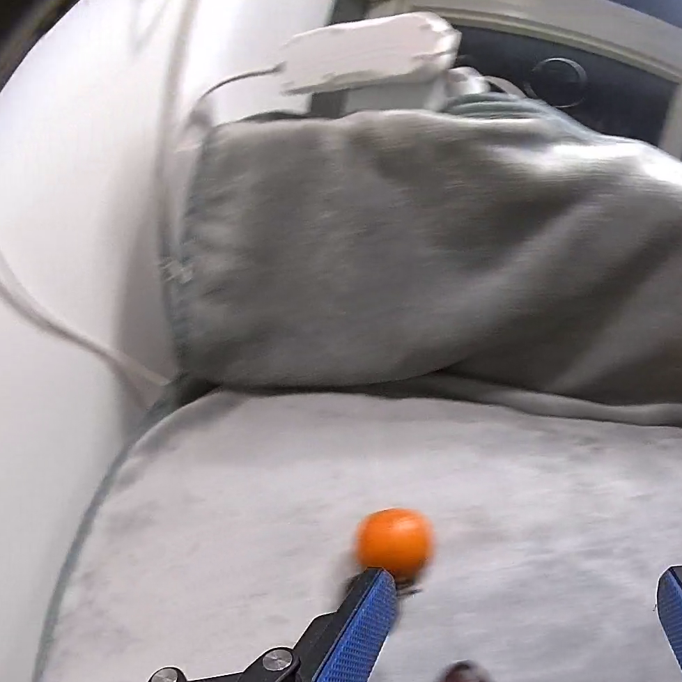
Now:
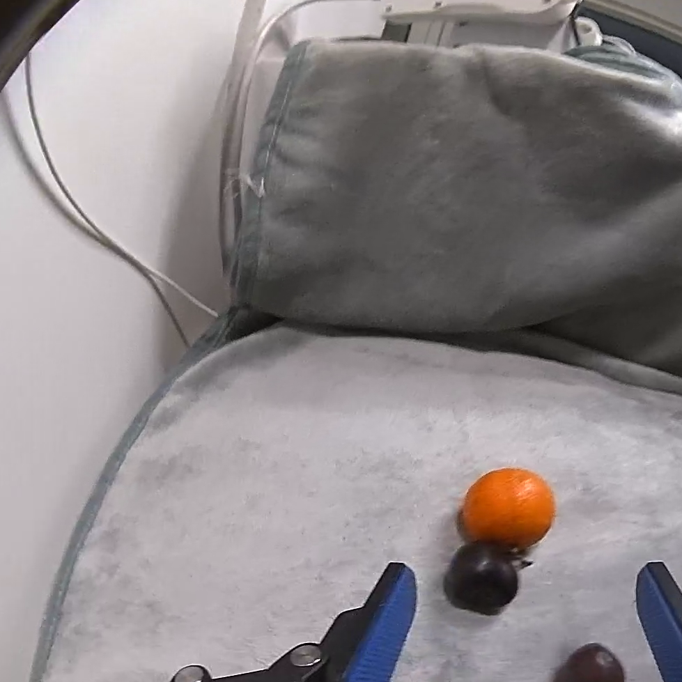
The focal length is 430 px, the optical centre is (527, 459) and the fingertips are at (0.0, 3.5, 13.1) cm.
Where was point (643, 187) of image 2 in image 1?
[523, 226]
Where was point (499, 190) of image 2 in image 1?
[388, 250]
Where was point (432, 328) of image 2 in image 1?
[349, 382]
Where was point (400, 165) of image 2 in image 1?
[303, 238]
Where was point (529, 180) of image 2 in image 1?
[414, 236]
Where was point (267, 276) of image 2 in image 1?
[201, 350]
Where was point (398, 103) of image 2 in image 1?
[295, 180]
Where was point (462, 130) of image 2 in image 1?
[352, 199]
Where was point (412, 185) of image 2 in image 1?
[314, 255]
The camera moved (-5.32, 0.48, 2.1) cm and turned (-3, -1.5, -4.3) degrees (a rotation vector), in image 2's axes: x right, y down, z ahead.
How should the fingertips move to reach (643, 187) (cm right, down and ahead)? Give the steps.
In image 1: (523, 226)
Lens distortion: too large to triangulate
Estimated depth ≈ 20.8 cm
Right of the camera ≈ 6.8 cm
Down from the camera ≈ -16.0 cm
From the fingertips = (right, down, depth) - fingertips = (6.8, -16.0, 20.8) - (0.0, 3.5, 13.1) = (6.8, -19.5, 7.7) cm
Is that point where the fingertips would close? no
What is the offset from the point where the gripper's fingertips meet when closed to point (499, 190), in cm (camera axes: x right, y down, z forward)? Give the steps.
In image 1: (388, 250)
Lens distortion: too large to triangulate
Estimated depth ≈ 21.0 cm
Right of the camera ≈ -1.6 cm
Down from the camera ≈ -15.4 cm
From the fingertips = (right, down, depth) - fingertips = (-1.6, -15.4, 21.0) - (0.0, 3.5, 13.1) = (-1.6, -18.9, 7.9) cm
Is that point where the fingertips would close? no
